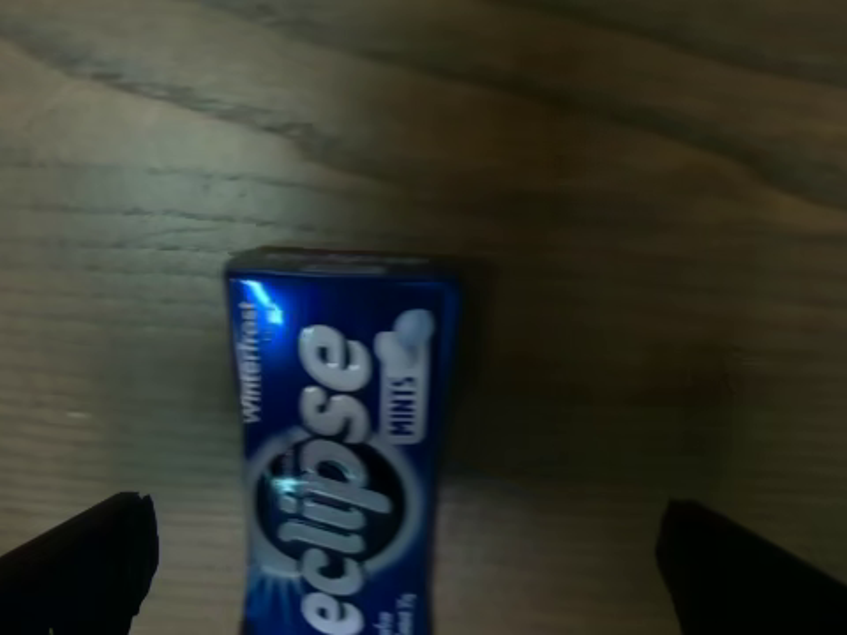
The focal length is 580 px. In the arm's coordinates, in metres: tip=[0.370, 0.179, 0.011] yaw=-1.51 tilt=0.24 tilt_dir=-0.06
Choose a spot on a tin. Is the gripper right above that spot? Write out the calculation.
Tin: pixel (337, 468)
Where the gripper would land: (415, 498)
Error right in the picture: about -0.014 m
Error up in the picture: about 0.006 m
Picture right, in the arm's axes = (cos(yaw), sin(yaw)) = (cos(-1.51), sin(-1.51)) = (0.061, -0.998)
Picture up, in the arm's axes = (-sin(yaw), cos(yaw)) = (0.998, 0.061)
Move = error right * picture right + error up * picture up = -0.014 * (0.061, -0.998) + 0.006 * (0.998, 0.061) = (0.005, 0.014) m
Goal = tip + move = (0.370, 0.179) + (0.005, 0.014) = (0.375, 0.193) m
Length of the move = sqrt(0.005^2 + 0.014^2) = 0.015 m
Lined up (within 0.02 m)? 0.015 < 0.02, so yes
